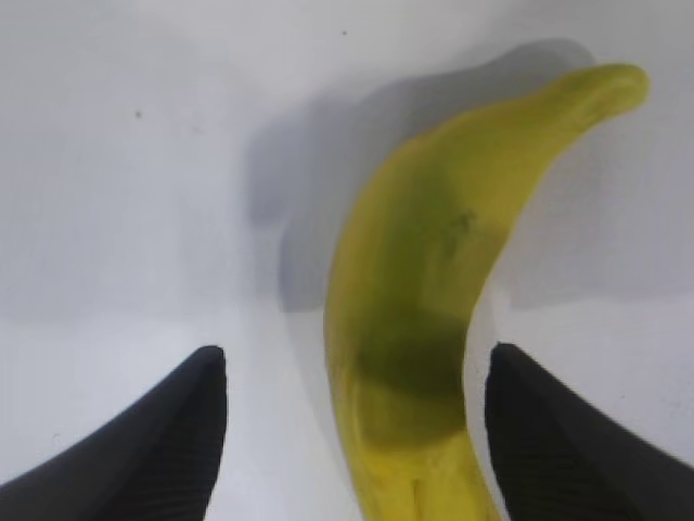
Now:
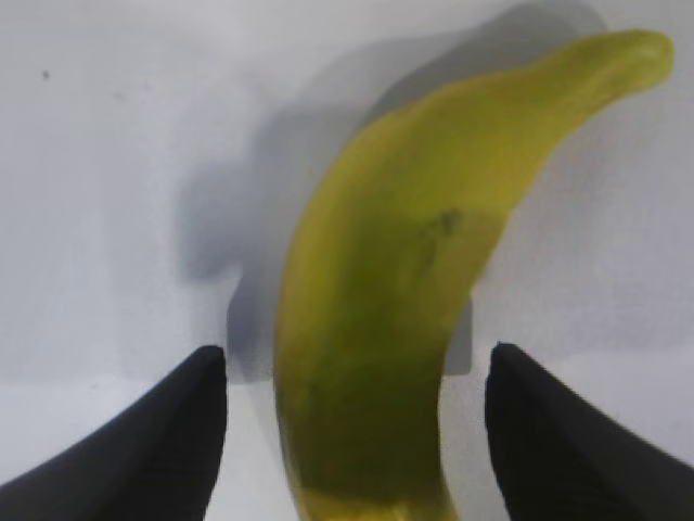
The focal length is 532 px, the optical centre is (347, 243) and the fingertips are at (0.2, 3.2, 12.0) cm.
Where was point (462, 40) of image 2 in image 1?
[475, 76]
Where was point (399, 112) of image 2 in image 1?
[424, 136]
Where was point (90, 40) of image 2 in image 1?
[173, 85]
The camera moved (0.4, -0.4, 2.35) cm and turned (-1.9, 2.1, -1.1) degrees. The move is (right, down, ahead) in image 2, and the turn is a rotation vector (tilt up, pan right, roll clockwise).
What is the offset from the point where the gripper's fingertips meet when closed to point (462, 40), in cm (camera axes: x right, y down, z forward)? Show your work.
Same point in image 1: (475, 76)
Lens distortion: small
With the camera's turn undone = (475, 76) rotated by (1.9, -2.1, 1.1) degrees = (459, 60)
Shift in y = 60 - 40 = 20 px
Pixels from centre = 60 - 243 = -183 px
Depth = (focal length * move down - pixels from centre * move ahead) / shift = (532 * (-0.4) - (-183) * 2.35) / 20 = (-212.8 - (-430.05)) / 20 = 217.25 / 20 = 10.9 cm
Right of the camera = (x - centre x) * depth / focal length = (462 - 347) * 10.9 / 532 = 2.4 cm
Down from the camera = (y - centre y) * depth / focal length = (40 - 243) * 10.9 / 532 = -4.2 cm
Offset = (right, down, depth) - fingertips = (2.4, -4.2, 10.9) - (0.2, 3.2, 12.0) = (2.2, -7.4, -1.1) cm
Between the fingers? no
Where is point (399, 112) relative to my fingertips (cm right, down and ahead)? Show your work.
Same point in image 1: (424, 136)
Lens distortion: small
With the camera's turn undone = (424, 136) rotated by (1.9, -2.1, 1.1) degrees = (407, 119)
Shift in x = 407 - 399 = 8 px, too small to triangulate
Depth by eye ≈ 10.1 cm
Right of the camera = (x - centre x) * depth / focal length = (399 - 347) * 10.1 / 532 = 1.0 cm
Down from the camera = (y - centre y) * depth / focal length = (112 - 243) * 10.1 / 532 = -2.5 cm
Offset = (right, down, depth) - fingertips = (1.0, -2.5, 10.1) - (0.2, 3.2, 12.0) = (0.8, -5.7, -1.9) cm
Between the fingers? no
